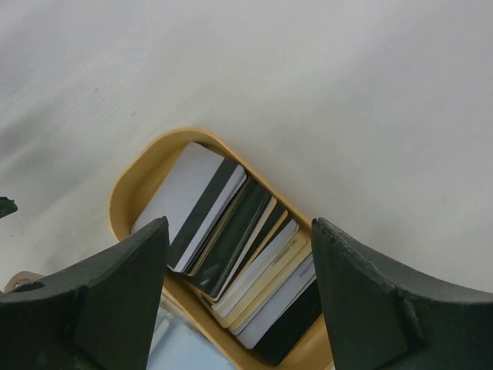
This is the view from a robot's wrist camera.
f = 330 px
how far is the wooden tray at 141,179 off the gripper centerline, left or right? I need it in centimetres.

7.5 centimeters left

What advance is still needed to bring the fingertips level with the wooden tray? I need it in centimetres.

8.2 centimeters

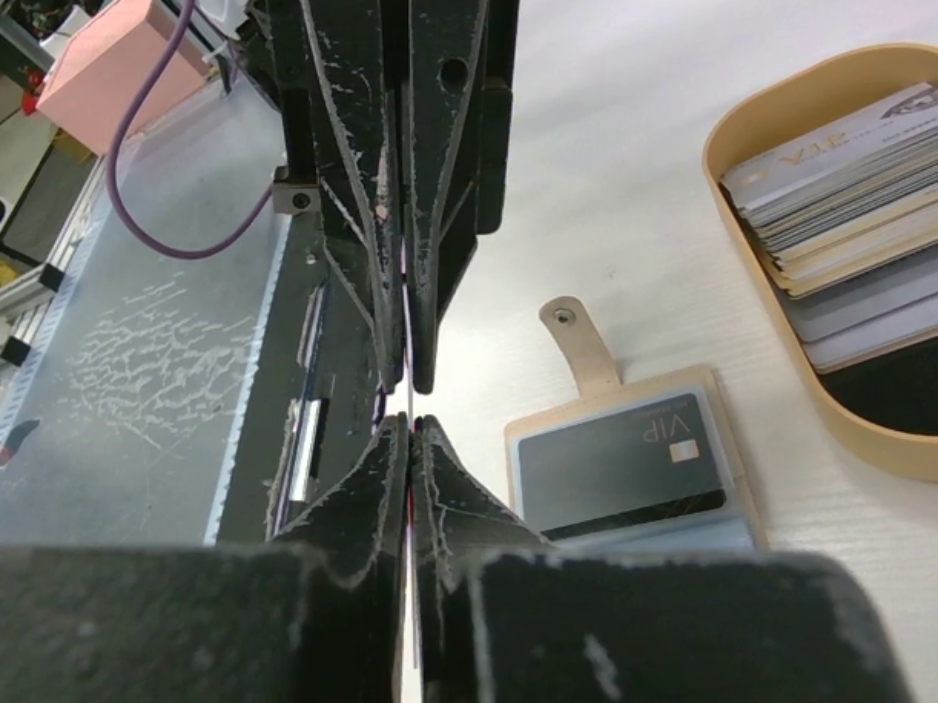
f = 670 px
how far is the oval wooden tray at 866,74 off the gripper centerline, left or right? I need it in centimetres.

20.1 centimeters right

What advance is still needed to bring the fingertips level with the oval wooden tray? I need it in centimetres.

19.9 centimeters

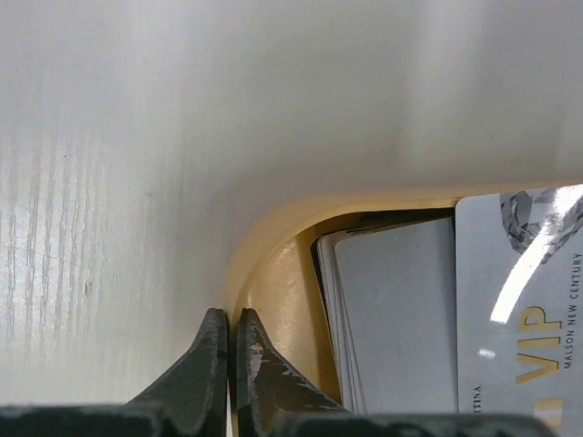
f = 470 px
how far is the card at 550,357 off the gripper centerline, left or right? I need it in centimetres.

9.8 centimeters right

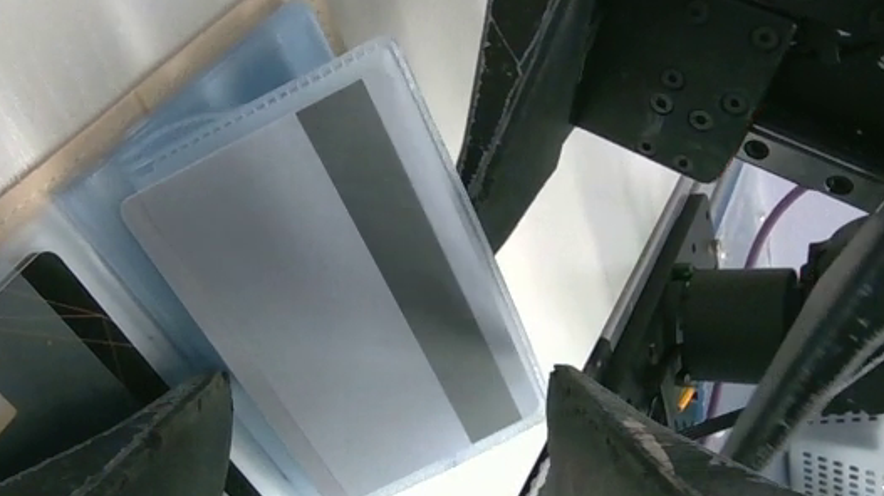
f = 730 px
how far is the black card off the gripper centerline, left or right? I need it in centimetres.

5.7 centimeters left

